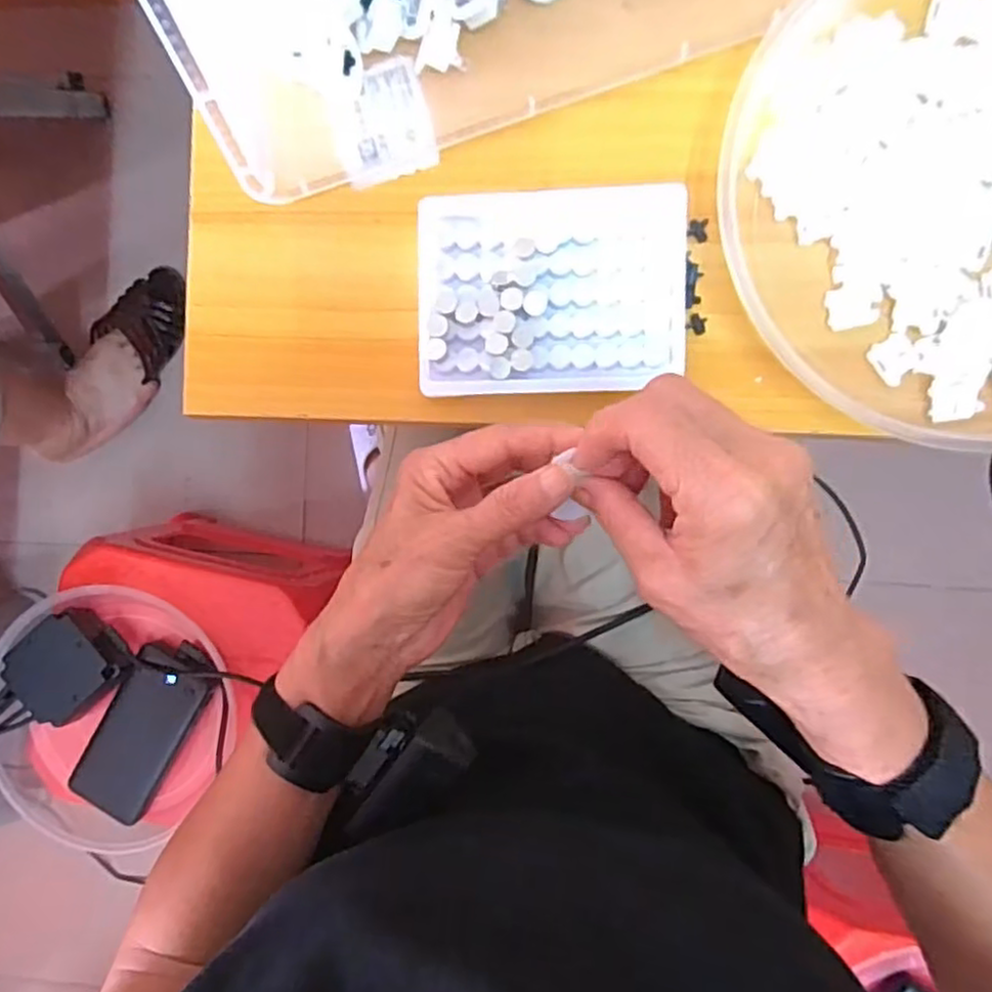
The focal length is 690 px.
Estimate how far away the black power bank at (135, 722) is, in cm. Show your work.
Opposite edges: (193, 645), (98, 810)
Physical span ~ 17.0 cm
Apparent span = sqrt((193 - 98)**2 + (810 - 645)**2) = 190 px
Distance = focal length * physical span / apparent span = 690 * 17.0 / 190 = 61.7 cm
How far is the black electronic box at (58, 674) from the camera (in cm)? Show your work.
Opposite edges: (22, 710), (116, 631)
Physical span ~ 10.7 cm
Apparent span = sqrt((116 - 22)**2 + (710 - 631)**2) = 123 px
Distance = focal length * physical span / apparent span = 690 * 10.7 / 123 = 60.0 cm
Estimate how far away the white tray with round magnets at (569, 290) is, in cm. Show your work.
Opposite edges: (417, 290), (685, 290)
Physical span ~ 13.4 cm
Apparent span = 685 - 417 = 268 px
Distance = focal length * physical span / apparent span = 690 * 13.4 / 268 = 34.5 cm
